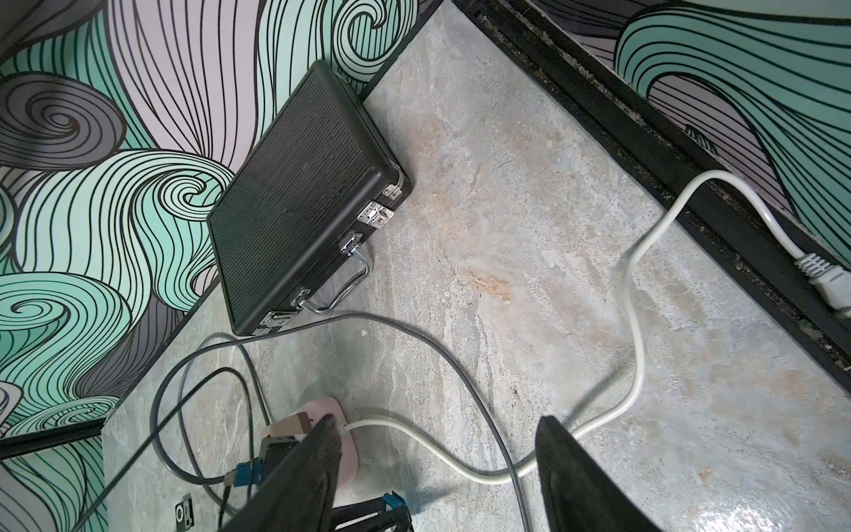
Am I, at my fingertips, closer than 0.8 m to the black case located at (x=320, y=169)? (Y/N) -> Y
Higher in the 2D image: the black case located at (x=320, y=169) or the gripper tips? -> the black case located at (x=320, y=169)
